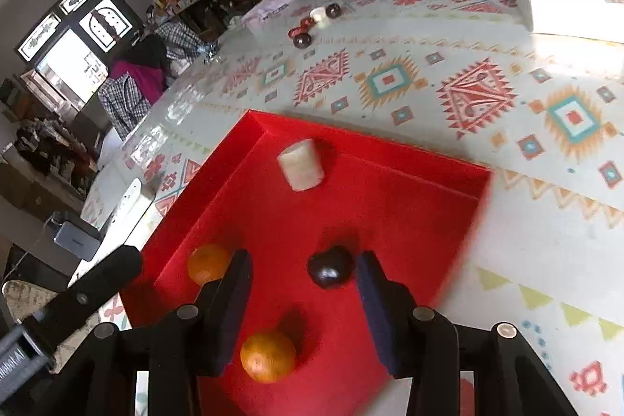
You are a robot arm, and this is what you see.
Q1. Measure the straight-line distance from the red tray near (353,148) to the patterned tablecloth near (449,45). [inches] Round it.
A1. 7 in.

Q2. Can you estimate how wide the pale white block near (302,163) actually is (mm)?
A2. 28 mm.

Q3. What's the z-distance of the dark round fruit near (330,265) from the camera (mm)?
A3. 159 mm.

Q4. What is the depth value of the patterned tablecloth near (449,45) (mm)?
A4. 250 mm.

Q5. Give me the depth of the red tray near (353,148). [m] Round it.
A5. 0.21 m.

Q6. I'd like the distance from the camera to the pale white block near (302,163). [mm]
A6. 202 mm.

